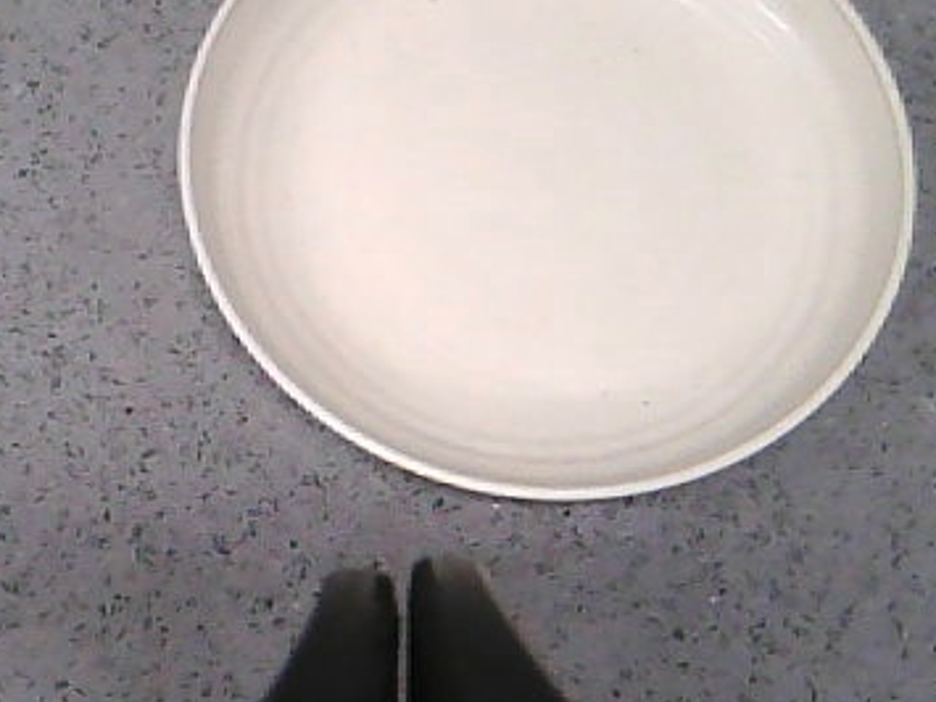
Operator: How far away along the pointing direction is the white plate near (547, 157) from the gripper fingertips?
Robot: Around 260 mm forward.
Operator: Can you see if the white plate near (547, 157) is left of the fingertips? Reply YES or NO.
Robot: NO
